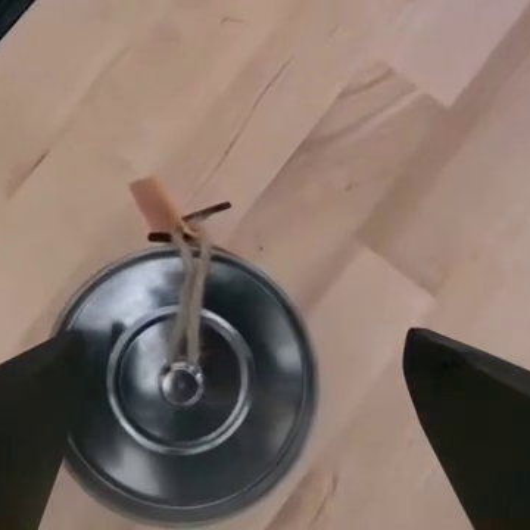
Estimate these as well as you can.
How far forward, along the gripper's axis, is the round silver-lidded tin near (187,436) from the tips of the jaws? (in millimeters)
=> 73
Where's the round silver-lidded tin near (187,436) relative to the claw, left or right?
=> left
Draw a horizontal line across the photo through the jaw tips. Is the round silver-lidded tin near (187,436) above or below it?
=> below
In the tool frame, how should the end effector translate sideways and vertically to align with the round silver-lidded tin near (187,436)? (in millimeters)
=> 17 to the left, 85 down
